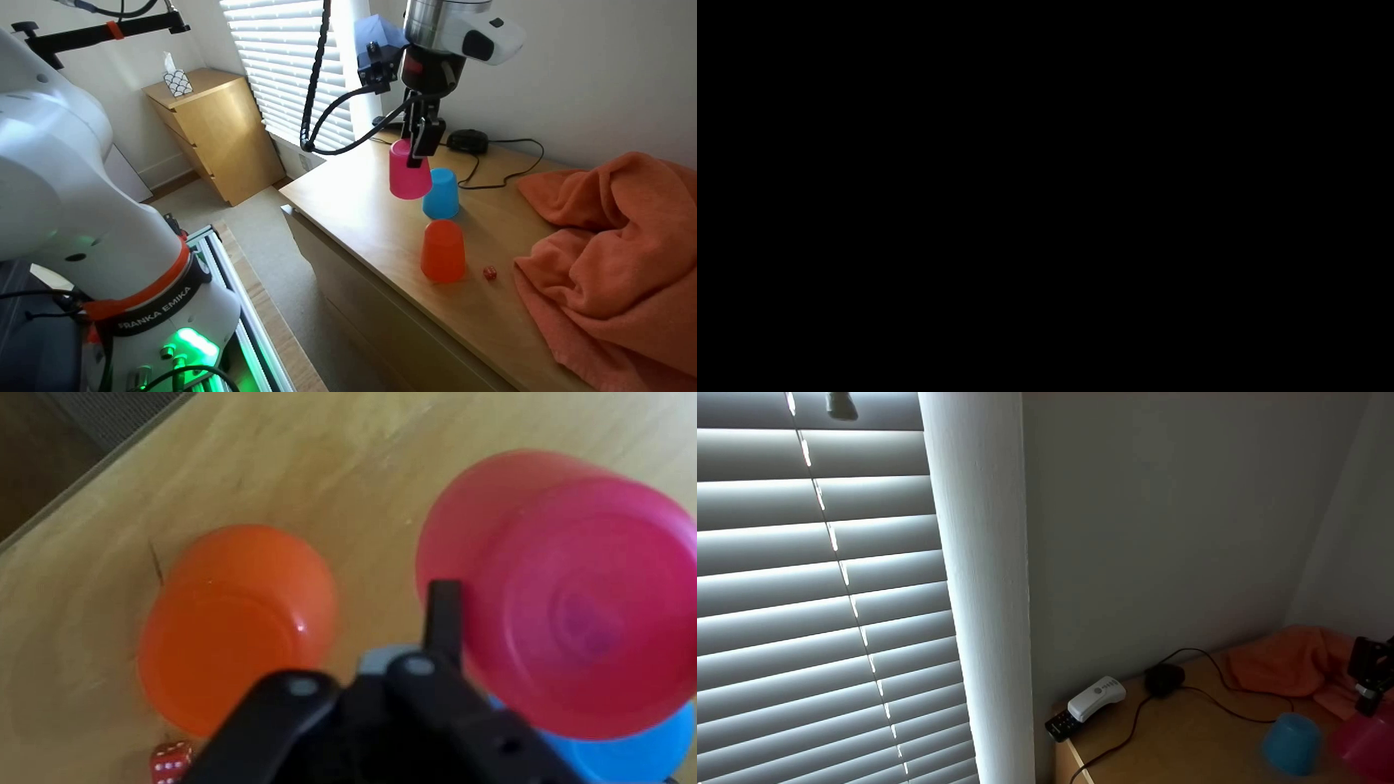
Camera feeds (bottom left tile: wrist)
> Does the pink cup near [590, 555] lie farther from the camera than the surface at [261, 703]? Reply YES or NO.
YES
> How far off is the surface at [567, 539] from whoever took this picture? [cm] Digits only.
14.8
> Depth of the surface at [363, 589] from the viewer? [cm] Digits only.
33.7
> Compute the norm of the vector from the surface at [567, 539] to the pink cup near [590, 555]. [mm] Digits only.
6
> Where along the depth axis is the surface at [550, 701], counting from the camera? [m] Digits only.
0.153
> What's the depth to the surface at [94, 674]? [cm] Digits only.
34.1
